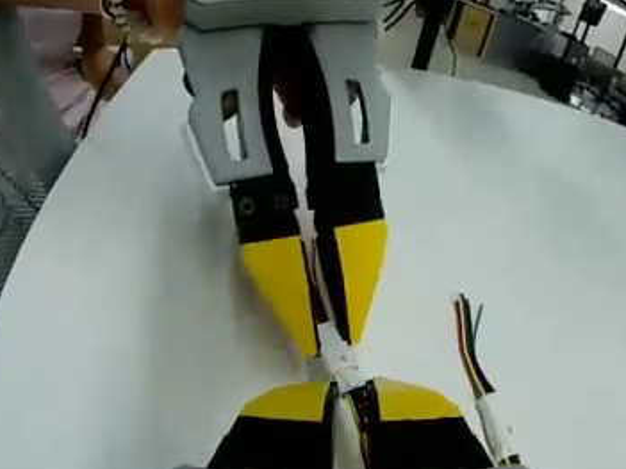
(1) Pick the farther one: the point at x=493, y=66 or the point at x=68, y=357.
Solution: point at x=493, y=66
(2) Pick the farther one: the point at x=521, y=211 or the point at x=36, y=346.
Solution: point at x=521, y=211
(3) How far is the point at x=109, y=270 from where the picture was taken? I need it in centimeters. A rough figure will do. Leave out the unit.
Solution: 19
